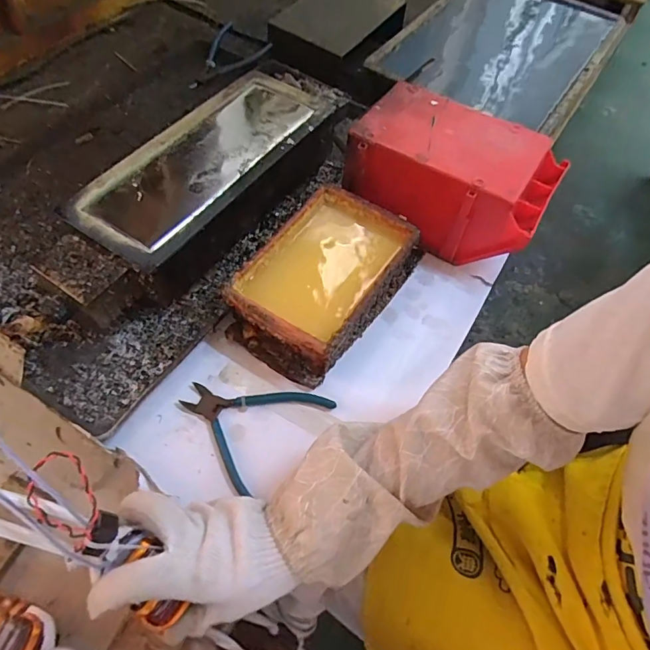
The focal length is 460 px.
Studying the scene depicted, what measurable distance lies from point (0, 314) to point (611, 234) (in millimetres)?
1847

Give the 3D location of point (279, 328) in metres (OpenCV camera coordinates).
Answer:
(-0.044, 0.004, 0.451)

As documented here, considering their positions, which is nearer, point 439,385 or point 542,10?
point 439,385

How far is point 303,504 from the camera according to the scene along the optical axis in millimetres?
338

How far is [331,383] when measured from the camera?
48.5 centimetres

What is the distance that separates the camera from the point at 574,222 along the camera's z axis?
1.706 metres

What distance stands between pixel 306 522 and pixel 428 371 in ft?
0.745

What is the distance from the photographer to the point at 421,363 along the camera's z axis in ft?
1.661

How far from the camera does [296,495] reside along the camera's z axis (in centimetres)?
34.3

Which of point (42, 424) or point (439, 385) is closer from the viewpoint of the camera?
point (439, 385)

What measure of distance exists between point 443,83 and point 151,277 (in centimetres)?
52.1

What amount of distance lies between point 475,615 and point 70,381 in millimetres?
441

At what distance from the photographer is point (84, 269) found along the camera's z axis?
46.5cm

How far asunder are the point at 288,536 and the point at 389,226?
34.8cm

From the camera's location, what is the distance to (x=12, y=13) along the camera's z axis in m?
0.755

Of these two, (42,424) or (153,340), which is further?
(153,340)

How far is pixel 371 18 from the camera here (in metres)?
0.790

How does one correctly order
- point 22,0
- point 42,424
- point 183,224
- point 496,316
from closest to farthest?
point 42,424 → point 183,224 → point 22,0 → point 496,316

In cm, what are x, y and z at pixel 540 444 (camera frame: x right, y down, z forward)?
(15.0, 8.3, 32.3)

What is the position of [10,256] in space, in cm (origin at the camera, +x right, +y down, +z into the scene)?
(-37.9, -8.2, 55.9)

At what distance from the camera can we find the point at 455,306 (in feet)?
1.802

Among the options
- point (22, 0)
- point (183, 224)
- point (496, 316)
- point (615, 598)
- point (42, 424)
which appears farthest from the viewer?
point (496, 316)

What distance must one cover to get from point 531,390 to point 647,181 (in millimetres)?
2153
